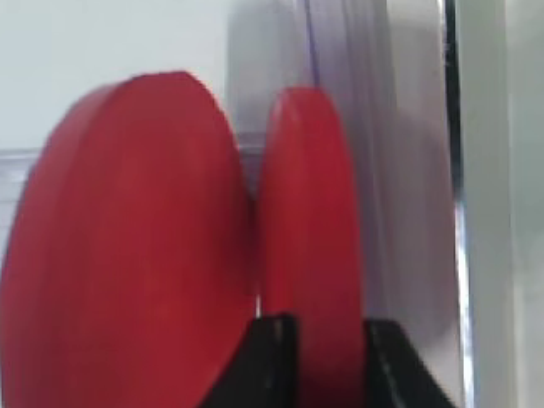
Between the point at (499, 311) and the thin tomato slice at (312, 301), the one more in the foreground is the thin tomato slice at (312, 301).
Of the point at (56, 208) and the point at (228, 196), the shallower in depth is the point at (56, 208).
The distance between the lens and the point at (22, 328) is 10.8 centimetres.
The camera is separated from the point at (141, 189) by 12.8 centimetres.
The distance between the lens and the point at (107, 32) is 17.8 centimetres.
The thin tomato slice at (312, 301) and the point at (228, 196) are 6.1 centimetres apart.
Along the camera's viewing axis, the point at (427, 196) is 17.4 centimetres out.
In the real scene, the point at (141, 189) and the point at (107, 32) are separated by 6.3 centimetres, point to point.
